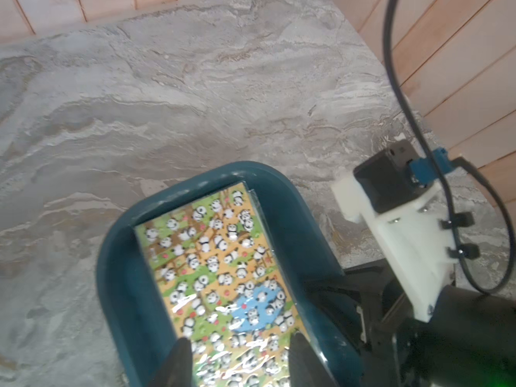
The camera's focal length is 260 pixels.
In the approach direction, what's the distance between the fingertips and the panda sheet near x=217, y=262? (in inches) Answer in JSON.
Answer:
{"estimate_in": 3.9}
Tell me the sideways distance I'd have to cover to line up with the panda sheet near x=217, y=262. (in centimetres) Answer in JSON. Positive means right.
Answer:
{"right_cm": -1.8}
